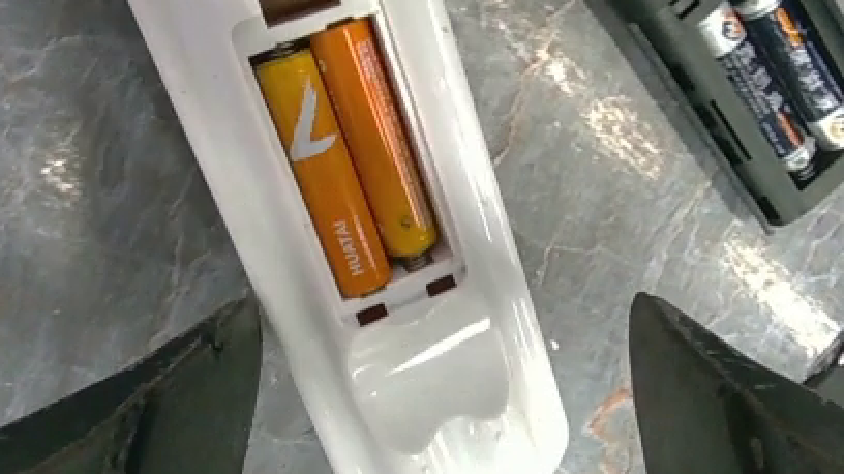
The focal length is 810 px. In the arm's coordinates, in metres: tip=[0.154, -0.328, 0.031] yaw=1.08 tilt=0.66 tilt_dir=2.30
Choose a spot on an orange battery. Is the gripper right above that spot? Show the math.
Orange battery: at (292, 90)
Spot straight below the gripper: (442, 323)
Offset right in the picture ~ -0.025 m
Offset up in the picture ~ 0.043 m
Picture right, in the arm's axes = (cos(yaw), sin(yaw)) = (cos(1.08), sin(1.08)) = (0.471, 0.882)
Picture up, in the arm's axes = (-sin(yaw), cos(yaw)) = (-0.882, 0.471)
Move = offset right * picture right + offset up * picture up = -0.025 * (0.471, 0.882) + 0.043 * (-0.882, 0.471) = (-0.050, -0.002) m
New position = tip + move = (0.154, -0.328) + (-0.050, -0.002) = (0.104, -0.330) m
Distance to move = sqrt((-0.050)**2 + (-0.002)**2) = 0.050 m
Lined up (within 0.02 m)? 0.050 >= 0.02, so no
